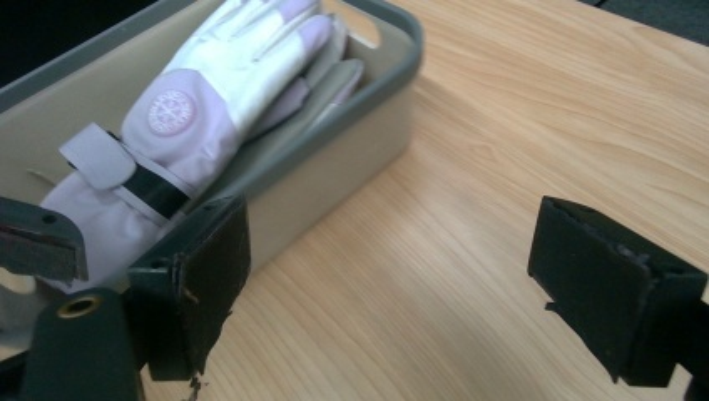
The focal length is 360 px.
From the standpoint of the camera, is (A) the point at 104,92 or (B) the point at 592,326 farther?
(A) the point at 104,92

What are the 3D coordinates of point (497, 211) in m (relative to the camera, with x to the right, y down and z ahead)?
(0.095, 0.007, 0.238)

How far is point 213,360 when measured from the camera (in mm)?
217

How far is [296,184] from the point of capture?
0.659 ft

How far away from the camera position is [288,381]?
205 millimetres

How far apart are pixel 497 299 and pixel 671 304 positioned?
155 mm

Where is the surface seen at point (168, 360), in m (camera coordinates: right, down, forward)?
(-0.034, 0.030, 0.067)

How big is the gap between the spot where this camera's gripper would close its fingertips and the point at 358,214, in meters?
0.140

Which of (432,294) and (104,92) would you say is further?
(104,92)

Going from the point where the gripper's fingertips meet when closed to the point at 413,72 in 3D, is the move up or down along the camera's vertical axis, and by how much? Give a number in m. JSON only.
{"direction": "up", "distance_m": 0.080}

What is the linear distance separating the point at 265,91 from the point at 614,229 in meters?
0.189

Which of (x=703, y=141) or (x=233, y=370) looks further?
(x=703, y=141)

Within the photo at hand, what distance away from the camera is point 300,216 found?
22.7 centimetres

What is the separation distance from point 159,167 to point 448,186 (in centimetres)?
18.1

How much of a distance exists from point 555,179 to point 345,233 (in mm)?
146

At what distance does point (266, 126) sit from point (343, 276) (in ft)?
0.351

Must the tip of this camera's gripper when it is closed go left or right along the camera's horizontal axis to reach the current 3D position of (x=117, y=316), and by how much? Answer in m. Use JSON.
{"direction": "left", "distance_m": 0.047}

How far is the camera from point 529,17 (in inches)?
12.91

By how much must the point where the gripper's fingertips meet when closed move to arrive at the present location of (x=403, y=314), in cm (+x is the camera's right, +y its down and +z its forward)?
(2.1, 5.9, 10.2)

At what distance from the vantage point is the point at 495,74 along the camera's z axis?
11.77 inches

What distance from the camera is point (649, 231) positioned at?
8.51 inches

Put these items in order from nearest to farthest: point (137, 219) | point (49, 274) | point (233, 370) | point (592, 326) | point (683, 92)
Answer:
point (592, 326) → point (49, 274) → point (137, 219) → point (233, 370) → point (683, 92)

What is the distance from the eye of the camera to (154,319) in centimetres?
6.5

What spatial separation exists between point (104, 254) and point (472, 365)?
7.72 inches

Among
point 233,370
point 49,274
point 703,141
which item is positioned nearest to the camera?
point 49,274

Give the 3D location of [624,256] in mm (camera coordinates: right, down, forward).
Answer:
(51, 10, 67)

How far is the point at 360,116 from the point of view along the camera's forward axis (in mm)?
193
